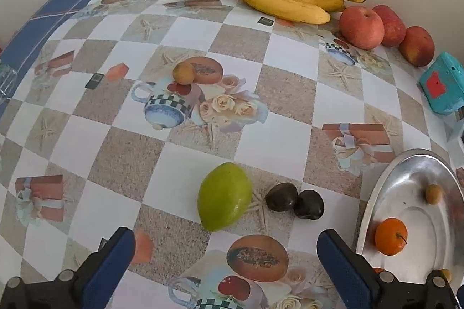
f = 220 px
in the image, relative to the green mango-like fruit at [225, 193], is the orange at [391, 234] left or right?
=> right
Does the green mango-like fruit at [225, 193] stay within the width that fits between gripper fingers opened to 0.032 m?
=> no
